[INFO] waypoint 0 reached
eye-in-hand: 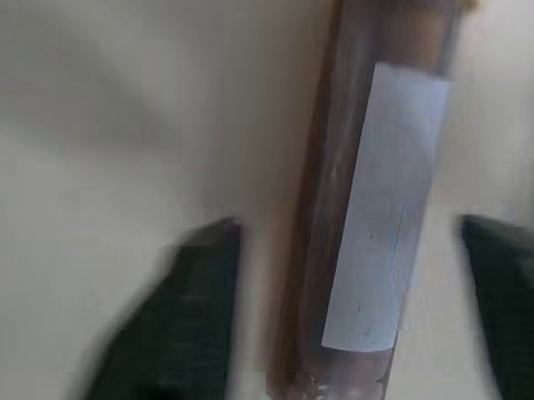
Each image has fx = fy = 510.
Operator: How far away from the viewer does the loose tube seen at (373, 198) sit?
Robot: 10.2 centimetres.
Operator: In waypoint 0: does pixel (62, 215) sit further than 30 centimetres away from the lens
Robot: No.
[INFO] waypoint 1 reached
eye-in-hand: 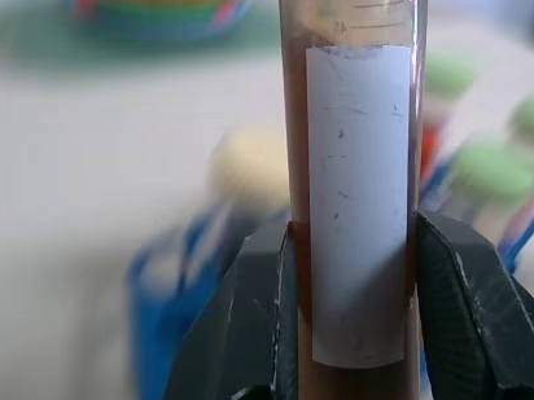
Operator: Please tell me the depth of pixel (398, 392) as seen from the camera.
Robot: 9.6 centimetres.
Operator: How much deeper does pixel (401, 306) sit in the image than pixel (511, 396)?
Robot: 3.4 centimetres.
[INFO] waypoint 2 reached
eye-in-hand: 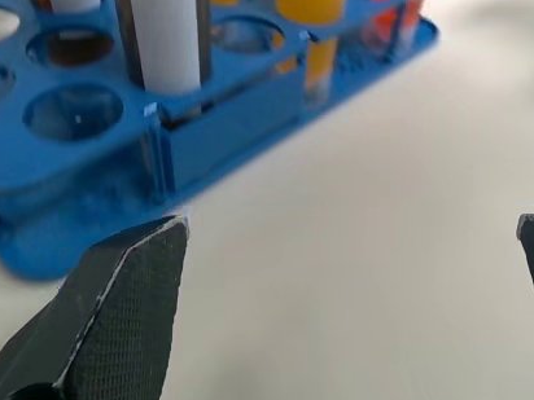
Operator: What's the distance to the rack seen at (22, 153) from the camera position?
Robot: 15.4 centimetres.
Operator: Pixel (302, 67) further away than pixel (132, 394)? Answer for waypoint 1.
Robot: No.
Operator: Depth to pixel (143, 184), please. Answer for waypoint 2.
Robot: 20.2 centimetres.
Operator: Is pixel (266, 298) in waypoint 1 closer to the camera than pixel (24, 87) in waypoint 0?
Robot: Yes.
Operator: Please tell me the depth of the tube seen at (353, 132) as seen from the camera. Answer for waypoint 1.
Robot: 8.1 centimetres.
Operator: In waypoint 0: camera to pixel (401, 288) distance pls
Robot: 11.0 centimetres.
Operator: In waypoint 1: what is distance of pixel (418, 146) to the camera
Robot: 8.7 centimetres.
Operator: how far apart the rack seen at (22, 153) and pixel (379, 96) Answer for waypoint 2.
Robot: 16.7 centimetres.
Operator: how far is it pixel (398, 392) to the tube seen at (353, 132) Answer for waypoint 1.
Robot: 5.1 centimetres.
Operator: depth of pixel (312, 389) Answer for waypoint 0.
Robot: 11.2 centimetres.
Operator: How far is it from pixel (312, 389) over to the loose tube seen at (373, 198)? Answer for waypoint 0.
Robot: 4.4 centimetres.
